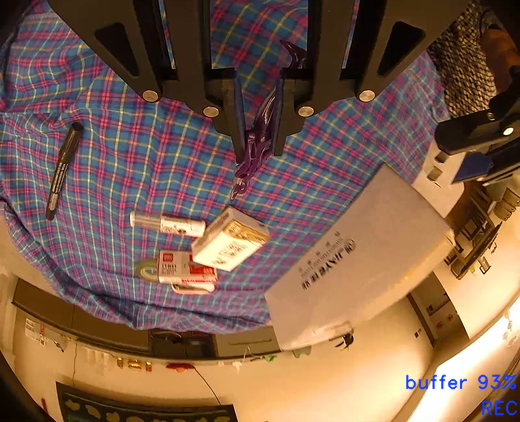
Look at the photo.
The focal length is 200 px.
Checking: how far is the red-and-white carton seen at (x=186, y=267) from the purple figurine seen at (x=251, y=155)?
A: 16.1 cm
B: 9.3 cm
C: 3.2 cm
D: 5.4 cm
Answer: A: 16.1 cm
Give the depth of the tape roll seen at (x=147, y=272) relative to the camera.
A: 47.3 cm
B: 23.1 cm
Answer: B: 23.1 cm
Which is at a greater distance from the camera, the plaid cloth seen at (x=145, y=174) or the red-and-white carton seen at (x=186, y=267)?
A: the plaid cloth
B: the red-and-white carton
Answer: B: the red-and-white carton
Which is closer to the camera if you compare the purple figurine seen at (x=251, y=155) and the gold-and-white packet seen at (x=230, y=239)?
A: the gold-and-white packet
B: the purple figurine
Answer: B: the purple figurine
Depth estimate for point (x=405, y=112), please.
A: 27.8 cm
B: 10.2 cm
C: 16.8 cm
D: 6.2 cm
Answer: C: 16.8 cm
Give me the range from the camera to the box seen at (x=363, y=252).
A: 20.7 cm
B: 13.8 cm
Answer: A: 20.7 cm
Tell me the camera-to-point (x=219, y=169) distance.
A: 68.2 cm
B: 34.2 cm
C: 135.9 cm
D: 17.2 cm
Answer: D: 17.2 cm
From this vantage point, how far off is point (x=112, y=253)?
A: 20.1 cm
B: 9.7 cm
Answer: A: 20.1 cm
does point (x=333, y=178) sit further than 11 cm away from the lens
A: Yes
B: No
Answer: A: Yes
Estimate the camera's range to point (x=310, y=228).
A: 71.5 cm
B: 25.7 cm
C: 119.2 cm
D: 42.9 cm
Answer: B: 25.7 cm
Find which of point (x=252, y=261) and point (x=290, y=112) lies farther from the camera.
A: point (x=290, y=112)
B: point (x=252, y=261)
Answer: B: point (x=252, y=261)
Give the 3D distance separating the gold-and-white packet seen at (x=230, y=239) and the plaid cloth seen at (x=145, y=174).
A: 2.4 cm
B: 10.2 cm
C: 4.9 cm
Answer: B: 10.2 cm
